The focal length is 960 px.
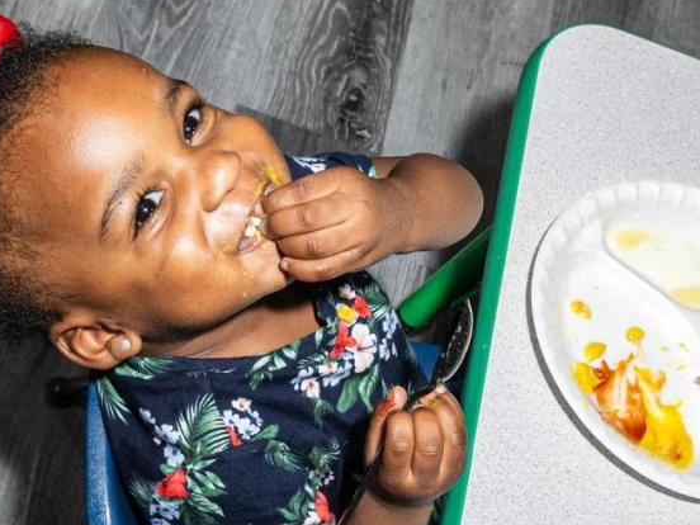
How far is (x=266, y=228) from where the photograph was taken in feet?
2.63

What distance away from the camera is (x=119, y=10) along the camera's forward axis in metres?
1.82

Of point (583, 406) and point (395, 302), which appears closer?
point (583, 406)

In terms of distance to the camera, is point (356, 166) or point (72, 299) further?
point (356, 166)

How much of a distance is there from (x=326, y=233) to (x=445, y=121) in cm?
106

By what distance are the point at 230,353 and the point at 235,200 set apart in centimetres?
19

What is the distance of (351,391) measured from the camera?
0.95 metres

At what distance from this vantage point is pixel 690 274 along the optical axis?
93cm

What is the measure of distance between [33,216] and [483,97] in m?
1.26

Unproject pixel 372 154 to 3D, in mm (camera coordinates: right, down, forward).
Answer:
(40, -199, 1764)

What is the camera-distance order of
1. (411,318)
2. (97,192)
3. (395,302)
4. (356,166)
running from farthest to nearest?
(395,302)
(411,318)
(356,166)
(97,192)

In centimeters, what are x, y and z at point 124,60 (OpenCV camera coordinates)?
(-19, -17, 78)

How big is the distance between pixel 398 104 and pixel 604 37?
86cm

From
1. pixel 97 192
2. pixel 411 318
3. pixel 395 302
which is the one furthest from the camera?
pixel 395 302

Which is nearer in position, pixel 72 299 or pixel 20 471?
pixel 72 299

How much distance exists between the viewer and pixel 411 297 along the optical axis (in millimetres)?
1295

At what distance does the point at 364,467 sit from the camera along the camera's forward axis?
823 millimetres

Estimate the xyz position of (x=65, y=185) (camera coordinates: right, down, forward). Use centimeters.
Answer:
(-22, -6, 73)

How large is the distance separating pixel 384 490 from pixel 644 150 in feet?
1.40

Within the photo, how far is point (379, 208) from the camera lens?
0.88 meters

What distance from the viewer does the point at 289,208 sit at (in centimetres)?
80

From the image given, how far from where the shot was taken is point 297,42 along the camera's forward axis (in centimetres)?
186

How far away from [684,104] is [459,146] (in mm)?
840
